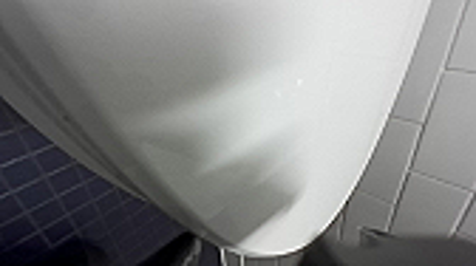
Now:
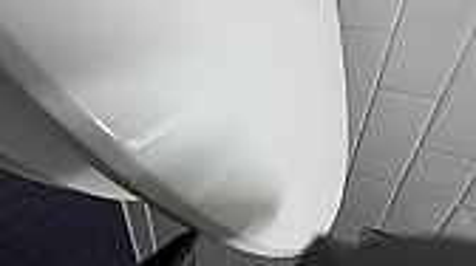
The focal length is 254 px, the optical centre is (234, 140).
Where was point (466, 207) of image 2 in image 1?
out of view
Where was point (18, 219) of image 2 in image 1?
[127, 211]
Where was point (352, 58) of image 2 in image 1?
out of view
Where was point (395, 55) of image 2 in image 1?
out of view
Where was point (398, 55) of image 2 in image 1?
out of view
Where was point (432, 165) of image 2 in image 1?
out of view
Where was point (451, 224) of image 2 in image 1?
out of view
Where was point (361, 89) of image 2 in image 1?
out of view
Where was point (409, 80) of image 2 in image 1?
out of view
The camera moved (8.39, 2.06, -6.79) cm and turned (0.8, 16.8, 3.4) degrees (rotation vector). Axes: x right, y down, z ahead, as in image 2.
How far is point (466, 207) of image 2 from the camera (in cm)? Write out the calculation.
Match in image 1: out of view, so can't triangulate
Estimated depth ≈ 40.4 cm
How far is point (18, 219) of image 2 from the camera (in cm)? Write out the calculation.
Match in image 1: (127, 211)
Lens distortion: small
With the camera's turn undone = (127, 211) rotated by (-0.8, -16.8, -3.4) degrees = (29, 239)
Parallax in y = 239 − 219 = 20 px
Pixels from centre = 239 − 140 = 99 px
Depth = (focal length × move down − pixels from centre × move ahead) / parallax = (254 × 2.06 − 99 × (-6.79)) / 20 = (523.24 − (-672.21)) / 20 = 1195.45 / 20 = 59.8 cm
